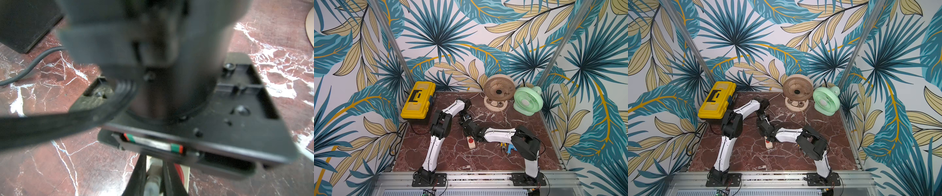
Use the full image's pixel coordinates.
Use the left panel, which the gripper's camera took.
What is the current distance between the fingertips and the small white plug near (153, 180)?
~1.2 in
